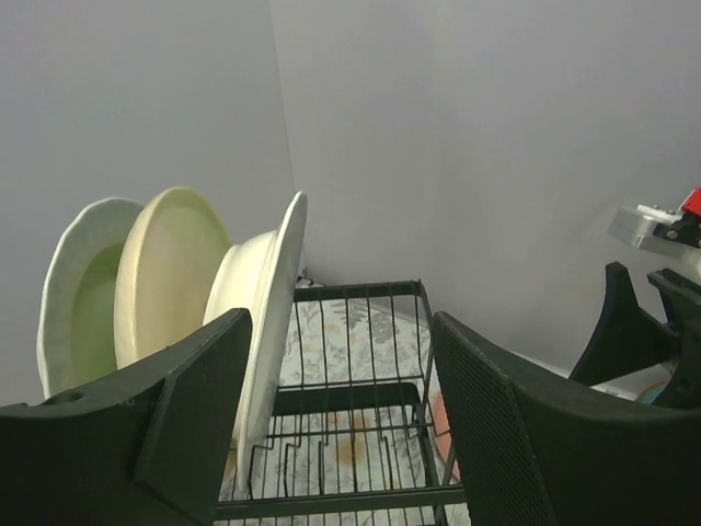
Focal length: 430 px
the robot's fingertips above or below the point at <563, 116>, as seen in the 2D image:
Below
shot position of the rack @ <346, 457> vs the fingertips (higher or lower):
Lower
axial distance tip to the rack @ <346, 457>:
7.9 centimetres
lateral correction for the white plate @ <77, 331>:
Left: 15.3 centimetres
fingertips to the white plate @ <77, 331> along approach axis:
4.7 centimetres
